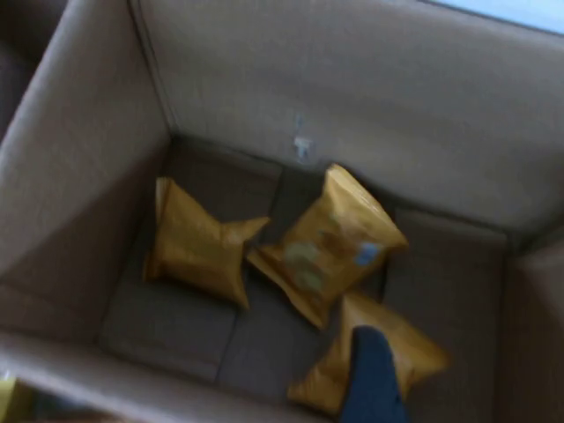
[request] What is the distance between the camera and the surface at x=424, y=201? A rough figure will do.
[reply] 38 centimeters
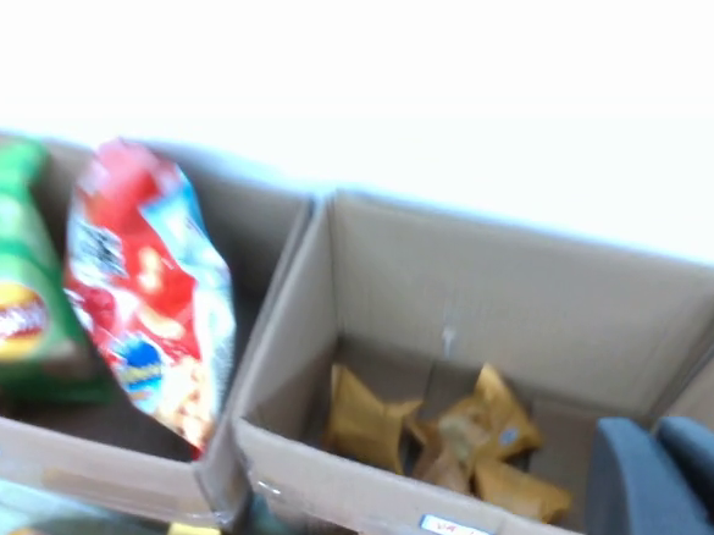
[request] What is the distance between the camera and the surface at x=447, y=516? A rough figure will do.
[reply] 39 centimeters
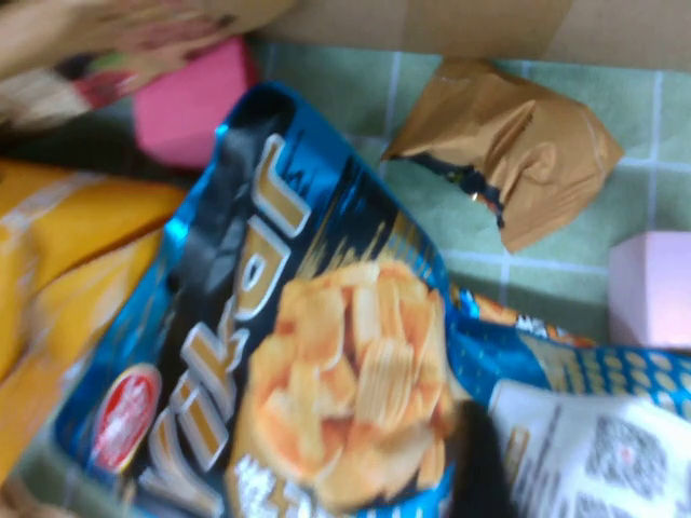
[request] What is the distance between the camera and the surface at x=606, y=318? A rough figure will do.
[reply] 24 centimeters
